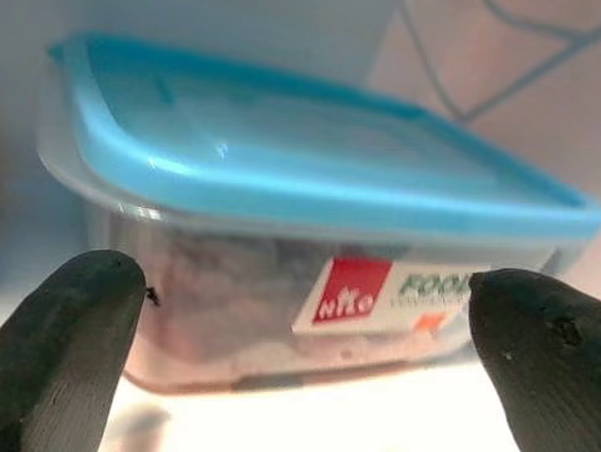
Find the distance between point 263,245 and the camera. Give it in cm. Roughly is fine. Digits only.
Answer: 13
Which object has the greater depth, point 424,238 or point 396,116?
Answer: point 396,116
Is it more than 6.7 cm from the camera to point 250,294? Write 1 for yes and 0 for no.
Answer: 1
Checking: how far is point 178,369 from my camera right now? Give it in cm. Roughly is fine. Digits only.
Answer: 15
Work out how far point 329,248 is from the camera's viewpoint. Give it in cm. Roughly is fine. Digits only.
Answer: 14
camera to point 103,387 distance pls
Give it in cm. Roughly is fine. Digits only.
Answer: 8
